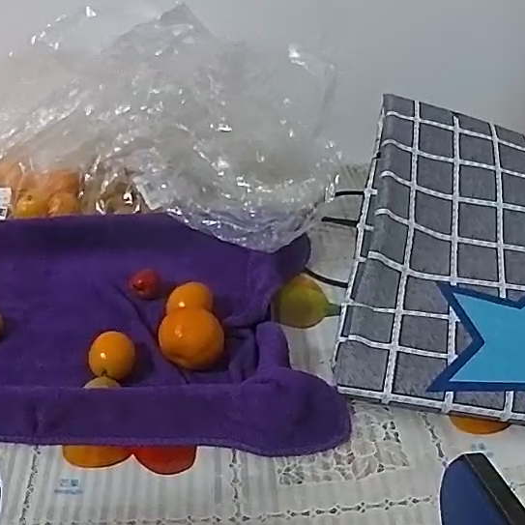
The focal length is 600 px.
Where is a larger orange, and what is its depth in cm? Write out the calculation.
Position in the image: (189, 336)
Edges: (158, 338), (224, 338)
Apparent size = 224 - 158 = 66 px
Real size ≈ 4.4 cm
Distance from the camera = focal length × real size / apparent size = 600 × 4.4 / 66 = 40.0 cm
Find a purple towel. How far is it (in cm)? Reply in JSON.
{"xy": [55, 276], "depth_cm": 49.6}
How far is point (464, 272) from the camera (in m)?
0.44
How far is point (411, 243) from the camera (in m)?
0.46
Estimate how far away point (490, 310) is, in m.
0.41
